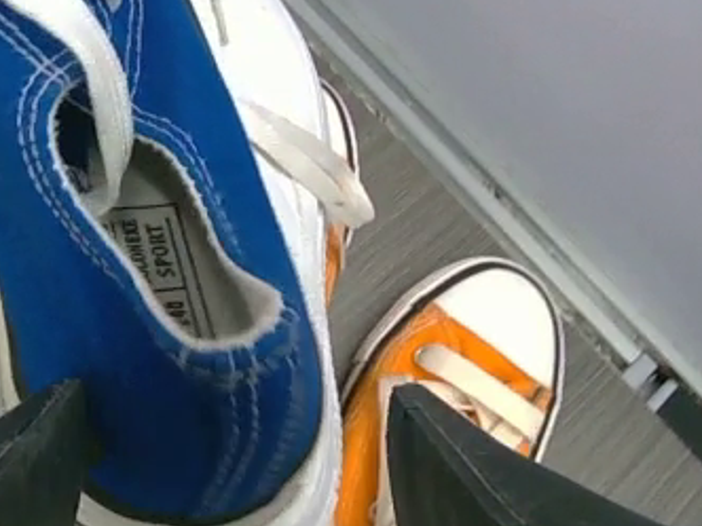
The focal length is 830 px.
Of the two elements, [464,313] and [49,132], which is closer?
[49,132]

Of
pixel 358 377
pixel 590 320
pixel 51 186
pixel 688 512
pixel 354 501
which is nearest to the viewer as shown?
pixel 51 186

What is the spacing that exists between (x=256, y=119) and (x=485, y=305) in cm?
14.6

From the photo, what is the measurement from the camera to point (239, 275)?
0.474 feet

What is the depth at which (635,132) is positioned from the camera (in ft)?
1.34

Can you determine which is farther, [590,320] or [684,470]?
[590,320]

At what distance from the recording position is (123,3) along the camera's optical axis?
173 millimetres

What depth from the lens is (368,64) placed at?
46.3cm

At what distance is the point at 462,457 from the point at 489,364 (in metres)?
0.25

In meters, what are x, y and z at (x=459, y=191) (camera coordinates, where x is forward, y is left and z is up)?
(0.453, -0.056, 0.038)

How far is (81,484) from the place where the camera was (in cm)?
13.7

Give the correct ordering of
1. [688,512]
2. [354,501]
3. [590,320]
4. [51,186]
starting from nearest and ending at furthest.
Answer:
[51,186] → [354,501] → [688,512] → [590,320]

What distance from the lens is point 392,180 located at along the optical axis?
42.7cm

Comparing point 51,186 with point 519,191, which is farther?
point 519,191

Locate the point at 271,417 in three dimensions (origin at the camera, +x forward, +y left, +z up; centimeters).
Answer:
(13.6, 1.3, -2.6)

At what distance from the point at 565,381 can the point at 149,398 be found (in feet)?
1.00

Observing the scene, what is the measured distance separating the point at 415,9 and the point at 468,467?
391 mm

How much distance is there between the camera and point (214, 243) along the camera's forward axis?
148mm

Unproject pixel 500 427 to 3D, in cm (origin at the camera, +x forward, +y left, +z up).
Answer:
(33.5, -5.8, -6.5)

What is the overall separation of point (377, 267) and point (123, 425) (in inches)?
10.68

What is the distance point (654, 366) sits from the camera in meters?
0.45

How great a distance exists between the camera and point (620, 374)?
0.43m

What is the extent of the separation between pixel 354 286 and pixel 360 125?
90 millimetres
